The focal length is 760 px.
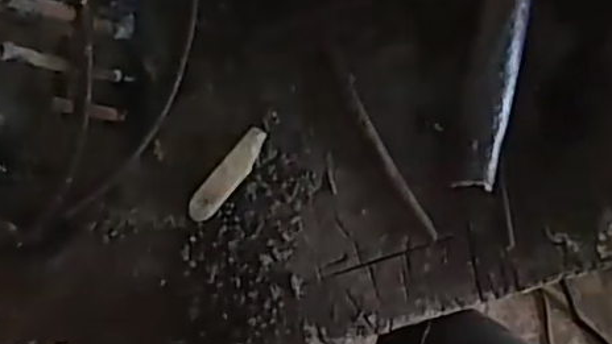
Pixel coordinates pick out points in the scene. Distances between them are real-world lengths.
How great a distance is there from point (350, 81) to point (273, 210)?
6.6 centimetres

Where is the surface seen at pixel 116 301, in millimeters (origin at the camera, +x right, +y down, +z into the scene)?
(-85, 58, 338)

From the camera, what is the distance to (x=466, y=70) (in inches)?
11.85

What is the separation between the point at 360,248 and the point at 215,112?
0.088 meters

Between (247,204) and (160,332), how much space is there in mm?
69

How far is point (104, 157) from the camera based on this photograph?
1.113 feet

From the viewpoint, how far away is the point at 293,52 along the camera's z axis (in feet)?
1.094

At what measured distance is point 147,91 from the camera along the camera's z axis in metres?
0.339

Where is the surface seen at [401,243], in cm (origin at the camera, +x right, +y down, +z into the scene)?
(4.2, 3.1, 33.7)

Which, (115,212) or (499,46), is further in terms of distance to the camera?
(115,212)

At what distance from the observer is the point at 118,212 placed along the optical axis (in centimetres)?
34.0

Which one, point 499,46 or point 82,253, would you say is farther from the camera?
point 82,253

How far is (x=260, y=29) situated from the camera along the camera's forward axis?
333 mm

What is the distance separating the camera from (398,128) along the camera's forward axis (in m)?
0.333

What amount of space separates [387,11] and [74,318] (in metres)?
0.194

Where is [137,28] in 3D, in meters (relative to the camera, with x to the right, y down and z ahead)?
(-0.075, -0.064, 0.336)

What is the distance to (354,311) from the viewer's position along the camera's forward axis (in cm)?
33.8

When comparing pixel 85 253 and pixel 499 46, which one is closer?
pixel 499 46

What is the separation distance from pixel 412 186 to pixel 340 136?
0.038 m

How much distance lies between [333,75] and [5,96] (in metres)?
0.148

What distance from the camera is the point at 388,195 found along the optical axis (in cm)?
33.7
